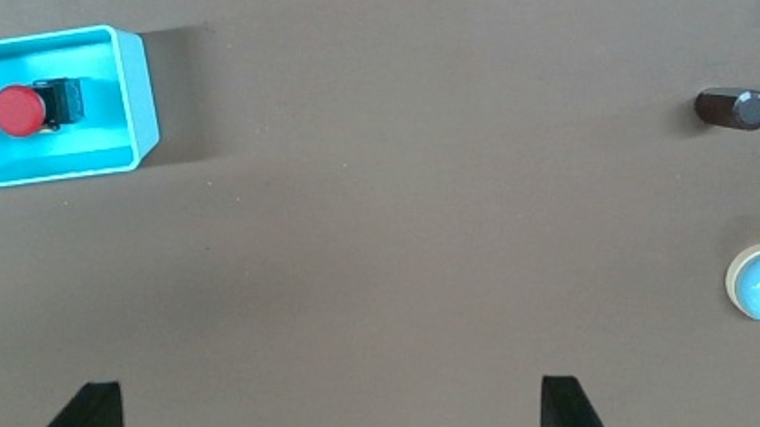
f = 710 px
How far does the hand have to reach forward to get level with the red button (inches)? About 13.9 inches.
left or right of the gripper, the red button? Left.
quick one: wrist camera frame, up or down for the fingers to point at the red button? Up.
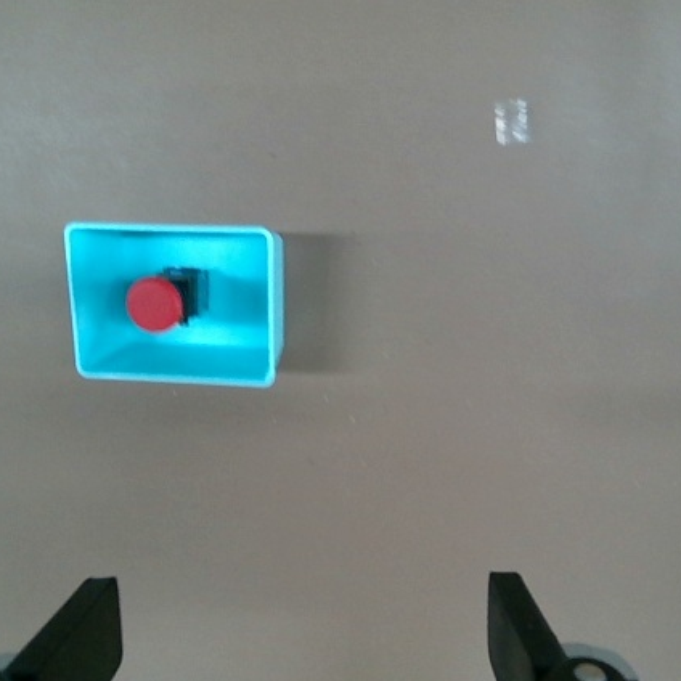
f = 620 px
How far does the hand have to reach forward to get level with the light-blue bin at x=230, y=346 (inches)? About 13.4 inches.
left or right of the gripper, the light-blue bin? Left.
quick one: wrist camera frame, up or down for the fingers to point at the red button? Up.
